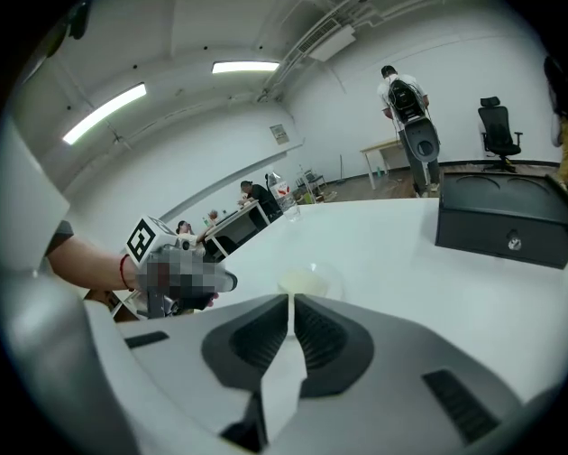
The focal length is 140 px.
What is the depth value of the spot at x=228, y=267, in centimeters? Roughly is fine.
The distance between the lens and the spot at x=228, y=267 is 46 centimeters.

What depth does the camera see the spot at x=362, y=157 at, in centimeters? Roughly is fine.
Measured from the camera, the spot at x=362, y=157 is 261 centimeters away.

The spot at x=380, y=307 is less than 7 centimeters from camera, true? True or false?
False.

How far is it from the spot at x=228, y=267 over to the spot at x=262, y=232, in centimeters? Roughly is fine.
The spot at x=262, y=232 lies at a distance from the spot at x=228, y=267 of about 21 centimeters.

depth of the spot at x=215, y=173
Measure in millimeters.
The camera sees the spot at x=215, y=173 at a depth of 2490 millimeters.

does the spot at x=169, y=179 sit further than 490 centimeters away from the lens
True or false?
False.

